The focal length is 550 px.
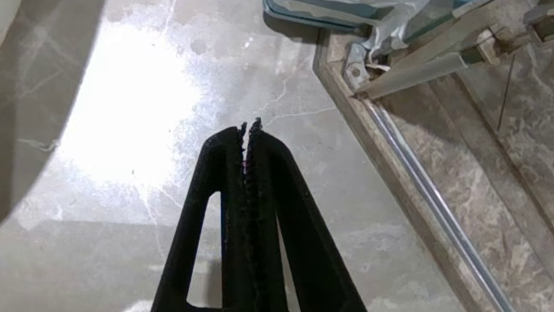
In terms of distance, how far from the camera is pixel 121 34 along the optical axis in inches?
22.82

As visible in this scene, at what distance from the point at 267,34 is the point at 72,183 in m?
0.271

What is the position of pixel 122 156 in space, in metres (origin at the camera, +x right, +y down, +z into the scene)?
(-0.172, 0.000, 0.576)

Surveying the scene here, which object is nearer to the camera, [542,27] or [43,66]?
[542,27]

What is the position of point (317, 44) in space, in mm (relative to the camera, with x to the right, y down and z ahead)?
(40, -123, 618)

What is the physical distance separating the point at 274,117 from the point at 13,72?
0.294 m

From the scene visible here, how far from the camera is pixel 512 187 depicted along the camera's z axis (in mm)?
607

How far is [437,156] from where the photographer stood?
0.584m

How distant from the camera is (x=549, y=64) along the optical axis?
0.626 m

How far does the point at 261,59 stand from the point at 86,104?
0.200 metres

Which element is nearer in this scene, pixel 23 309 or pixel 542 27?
pixel 542 27

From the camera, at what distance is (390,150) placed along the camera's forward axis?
0.583 m

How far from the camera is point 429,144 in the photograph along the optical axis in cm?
58.3

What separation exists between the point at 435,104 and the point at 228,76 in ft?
0.712

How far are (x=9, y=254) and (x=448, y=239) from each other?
0.468m

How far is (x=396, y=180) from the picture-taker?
597 millimetres

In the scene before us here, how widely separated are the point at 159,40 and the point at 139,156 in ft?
0.424

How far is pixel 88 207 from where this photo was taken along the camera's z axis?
22.39 inches

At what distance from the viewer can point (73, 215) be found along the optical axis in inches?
22.27

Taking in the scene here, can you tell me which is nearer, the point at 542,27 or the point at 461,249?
the point at 542,27

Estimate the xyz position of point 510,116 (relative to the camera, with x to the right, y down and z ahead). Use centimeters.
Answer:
(24.0, -4.2, 61.6)
